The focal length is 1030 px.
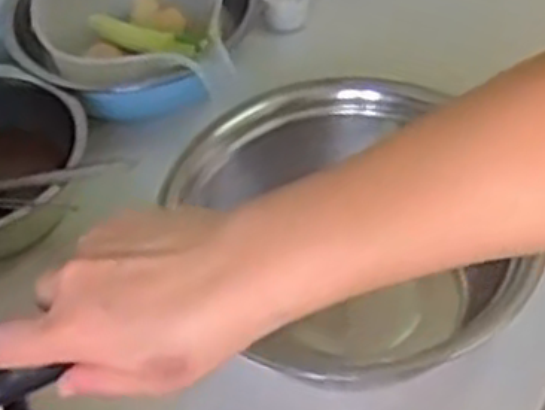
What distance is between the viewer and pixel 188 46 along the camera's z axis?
33.07 inches

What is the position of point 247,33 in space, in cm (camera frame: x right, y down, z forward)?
(-2.3, -16.1, 97.3)

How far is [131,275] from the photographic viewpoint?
0.432 metres

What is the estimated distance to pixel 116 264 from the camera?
44.0 cm

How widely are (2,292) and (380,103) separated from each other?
330 millimetres

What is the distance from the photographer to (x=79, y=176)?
0.778 m

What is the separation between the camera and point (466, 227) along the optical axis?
41.7 cm

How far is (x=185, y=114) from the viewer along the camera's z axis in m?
0.874

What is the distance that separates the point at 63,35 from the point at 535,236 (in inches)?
25.42

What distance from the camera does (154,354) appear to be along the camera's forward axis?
430 mm

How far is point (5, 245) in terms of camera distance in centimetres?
81.3

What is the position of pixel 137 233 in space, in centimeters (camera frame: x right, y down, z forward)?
(-5.9, 1.2, 45.0)

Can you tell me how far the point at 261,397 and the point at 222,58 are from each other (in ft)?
0.916

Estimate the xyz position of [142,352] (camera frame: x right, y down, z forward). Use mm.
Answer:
(-54, 62, 430)

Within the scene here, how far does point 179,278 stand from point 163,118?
48.1 cm

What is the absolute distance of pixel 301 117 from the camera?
789mm
